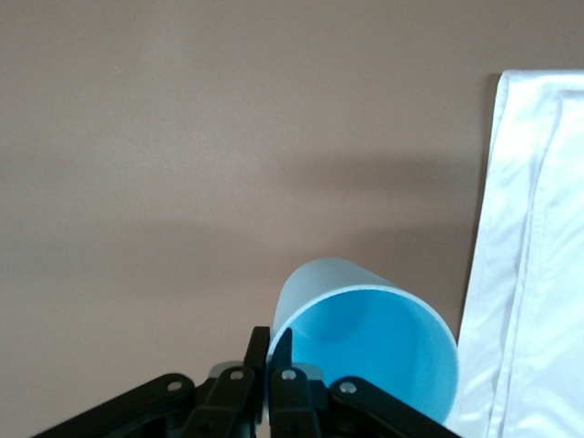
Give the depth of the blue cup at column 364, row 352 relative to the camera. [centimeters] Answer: 20 cm
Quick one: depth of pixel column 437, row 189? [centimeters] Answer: 32 cm
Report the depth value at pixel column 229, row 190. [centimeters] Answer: 33 cm
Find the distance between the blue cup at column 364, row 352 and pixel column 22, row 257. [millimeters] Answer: 349 mm
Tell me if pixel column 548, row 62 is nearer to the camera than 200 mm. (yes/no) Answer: no
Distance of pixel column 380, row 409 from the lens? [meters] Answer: 0.10 m
